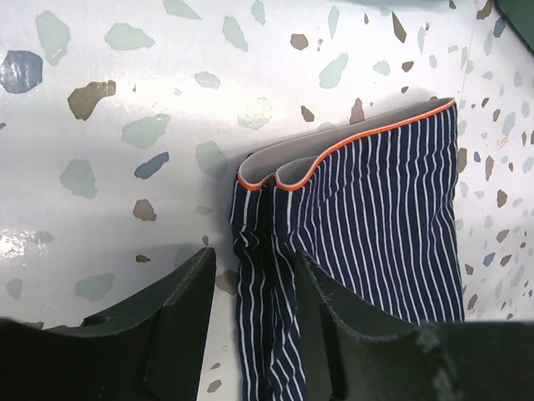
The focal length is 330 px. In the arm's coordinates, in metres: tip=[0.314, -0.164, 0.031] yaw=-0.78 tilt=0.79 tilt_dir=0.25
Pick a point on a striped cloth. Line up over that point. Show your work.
Striped cloth: at (359, 196)
Going straight down, the gripper lands at: (246, 251)
Error right in the image ~ 0.069 m
Error up in the image ~ 0.021 m
Image right, in the arm's axes = (cos(yaw), sin(yaw)) = (cos(-0.78), sin(-0.78)) = (0.711, -0.703)
Image up, in the arm's axes = (-sin(yaw), cos(yaw)) = (0.703, 0.711)
Move = error right * image right + error up * image up = 0.069 * (0.711, -0.703) + 0.021 * (0.703, 0.711) = (0.064, -0.034) m
New position = tip + move = (0.314, -0.164) + (0.064, -0.034) = (0.378, -0.198) m
Distance to move = sqrt(0.064**2 + (-0.034)**2) = 0.072 m
Lined up already (within 0.02 m)? 0.072 >= 0.02, so no
